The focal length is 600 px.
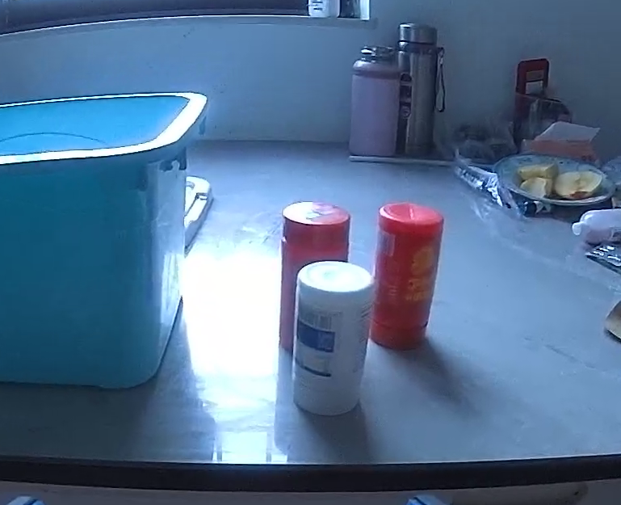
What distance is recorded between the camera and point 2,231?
0.328m

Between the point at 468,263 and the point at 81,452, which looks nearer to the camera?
the point at 81,452

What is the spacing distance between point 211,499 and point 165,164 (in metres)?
0.207

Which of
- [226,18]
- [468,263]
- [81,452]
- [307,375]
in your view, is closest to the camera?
[81,452]

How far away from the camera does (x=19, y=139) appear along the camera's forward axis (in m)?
0.502

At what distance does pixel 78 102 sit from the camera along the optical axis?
0.497 m

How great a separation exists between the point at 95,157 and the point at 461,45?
911mm

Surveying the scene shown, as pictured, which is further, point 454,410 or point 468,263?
point 468,263

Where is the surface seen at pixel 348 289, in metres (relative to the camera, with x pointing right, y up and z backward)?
(0.022, -0.021, -0.356)

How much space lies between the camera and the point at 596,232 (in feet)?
2.353

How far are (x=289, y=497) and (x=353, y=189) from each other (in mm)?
564

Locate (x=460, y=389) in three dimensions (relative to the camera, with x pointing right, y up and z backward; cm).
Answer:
(11.1, -9.6, -42.5)

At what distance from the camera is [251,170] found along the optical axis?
926 mm

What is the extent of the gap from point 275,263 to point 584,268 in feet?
1.168

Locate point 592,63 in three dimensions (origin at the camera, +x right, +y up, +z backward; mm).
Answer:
(560, 393, -1069)

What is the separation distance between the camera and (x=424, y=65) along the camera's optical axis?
101.2 centimetres

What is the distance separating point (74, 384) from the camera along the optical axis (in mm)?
389

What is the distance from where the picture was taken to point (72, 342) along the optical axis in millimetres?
371

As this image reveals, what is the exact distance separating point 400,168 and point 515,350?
1.756ft

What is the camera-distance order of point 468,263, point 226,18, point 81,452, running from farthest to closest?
point 226,18 > point 468,263 > point 81,452

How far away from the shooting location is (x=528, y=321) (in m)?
0.529

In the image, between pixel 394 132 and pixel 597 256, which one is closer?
pixel 597 256

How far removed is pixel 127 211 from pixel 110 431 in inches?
5.59
